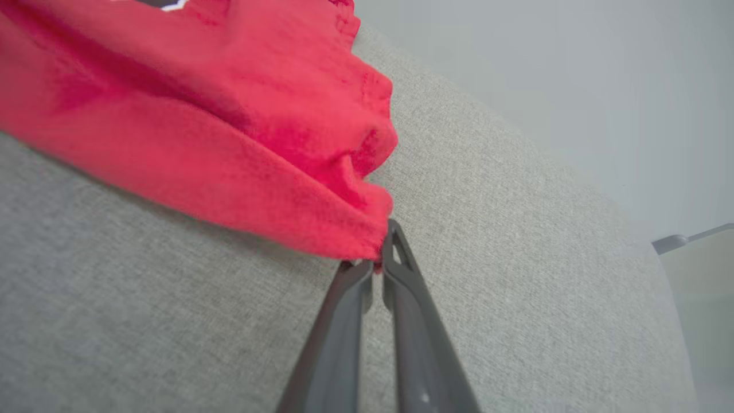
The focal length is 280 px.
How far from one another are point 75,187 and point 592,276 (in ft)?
1.016

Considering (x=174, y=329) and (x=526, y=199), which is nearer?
(x=174, y=329)

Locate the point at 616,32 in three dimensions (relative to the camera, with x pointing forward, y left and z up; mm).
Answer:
(427, -395, 274)

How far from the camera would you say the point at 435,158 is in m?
0.199

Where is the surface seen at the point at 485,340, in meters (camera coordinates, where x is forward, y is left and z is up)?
(0.145, -0.062, -0.070)

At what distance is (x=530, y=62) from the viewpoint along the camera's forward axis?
1.652 feet

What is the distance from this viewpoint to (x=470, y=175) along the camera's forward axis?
0.676ft

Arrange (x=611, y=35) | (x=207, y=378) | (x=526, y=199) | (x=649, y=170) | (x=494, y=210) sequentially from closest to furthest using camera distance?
(x=207, y=378), (x=494, y=210), (x=526, y=199), (x=611, y=35), (x=649, y=170)

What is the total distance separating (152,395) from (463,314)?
0.134 metres

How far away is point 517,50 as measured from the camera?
1.639 ft

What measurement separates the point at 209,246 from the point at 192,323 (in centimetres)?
3.0

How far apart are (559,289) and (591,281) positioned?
0.140 ft

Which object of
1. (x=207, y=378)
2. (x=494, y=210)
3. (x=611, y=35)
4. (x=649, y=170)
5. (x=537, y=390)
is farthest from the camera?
(x=649, y=170)

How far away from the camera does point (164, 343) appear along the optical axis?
97mm

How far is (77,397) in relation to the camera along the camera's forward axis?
0.271 feet

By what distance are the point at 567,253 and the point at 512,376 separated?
11.4 cm

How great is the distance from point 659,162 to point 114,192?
2.650ft

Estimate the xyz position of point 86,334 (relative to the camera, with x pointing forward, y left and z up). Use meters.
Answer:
(0.090, 0.094, -0.043)

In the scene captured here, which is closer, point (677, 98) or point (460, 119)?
point (460, 119)

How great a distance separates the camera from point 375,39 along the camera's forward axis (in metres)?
0.254

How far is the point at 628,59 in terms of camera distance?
44.5cm

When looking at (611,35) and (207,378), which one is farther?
(611,35)

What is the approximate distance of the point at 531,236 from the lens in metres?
0.201
